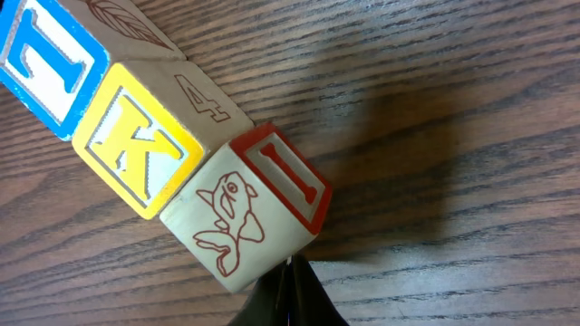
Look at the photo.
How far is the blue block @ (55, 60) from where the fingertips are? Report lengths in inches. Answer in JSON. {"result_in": 3.3}
